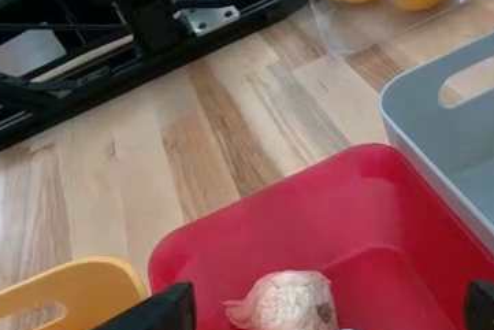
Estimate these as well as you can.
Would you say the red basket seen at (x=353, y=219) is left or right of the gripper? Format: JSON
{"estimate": "right"}
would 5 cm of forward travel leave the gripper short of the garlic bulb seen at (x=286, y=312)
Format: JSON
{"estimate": true}
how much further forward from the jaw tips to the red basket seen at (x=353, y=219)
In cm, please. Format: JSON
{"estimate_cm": 12.9}
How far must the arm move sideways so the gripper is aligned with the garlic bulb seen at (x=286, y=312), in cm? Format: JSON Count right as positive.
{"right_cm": -1.2}
